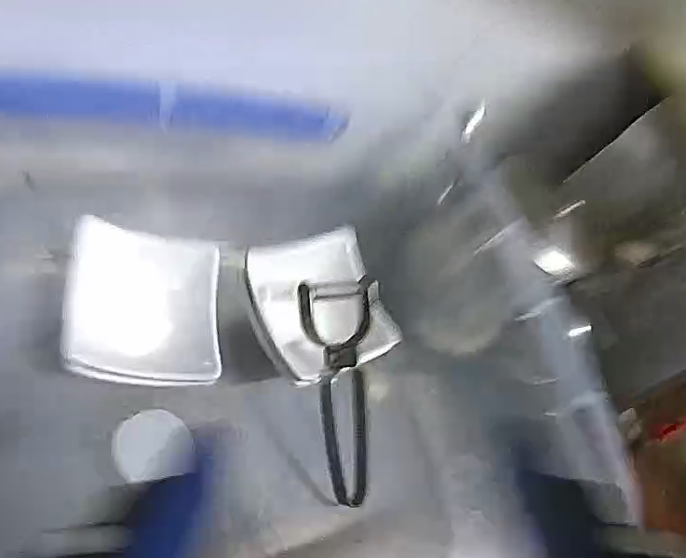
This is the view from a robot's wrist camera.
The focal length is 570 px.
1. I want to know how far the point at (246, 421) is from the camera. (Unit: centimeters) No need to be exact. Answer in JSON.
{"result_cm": 34}
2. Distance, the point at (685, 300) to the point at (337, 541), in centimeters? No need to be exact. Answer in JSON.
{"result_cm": 37}
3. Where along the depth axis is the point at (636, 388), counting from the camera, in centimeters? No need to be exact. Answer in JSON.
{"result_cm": 51}
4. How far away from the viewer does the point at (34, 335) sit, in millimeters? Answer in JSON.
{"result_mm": 297}
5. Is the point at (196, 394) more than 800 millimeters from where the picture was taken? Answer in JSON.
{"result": false}
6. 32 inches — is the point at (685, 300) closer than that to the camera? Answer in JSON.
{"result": true}
